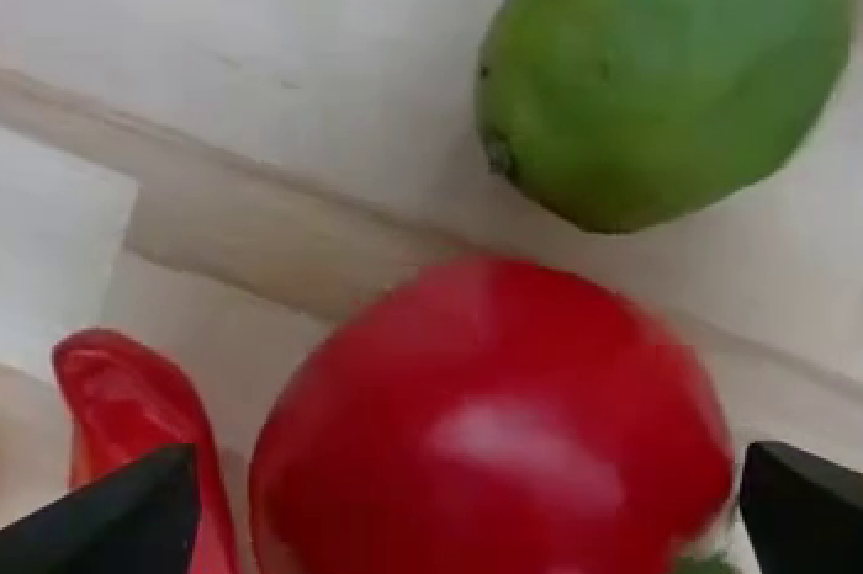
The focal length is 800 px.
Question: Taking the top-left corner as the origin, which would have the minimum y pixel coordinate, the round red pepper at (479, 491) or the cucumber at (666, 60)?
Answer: The cucumber.

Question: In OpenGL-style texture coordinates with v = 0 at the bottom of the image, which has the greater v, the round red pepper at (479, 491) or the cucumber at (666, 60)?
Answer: The cucumber.

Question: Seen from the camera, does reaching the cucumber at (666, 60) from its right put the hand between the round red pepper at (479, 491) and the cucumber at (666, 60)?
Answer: No.

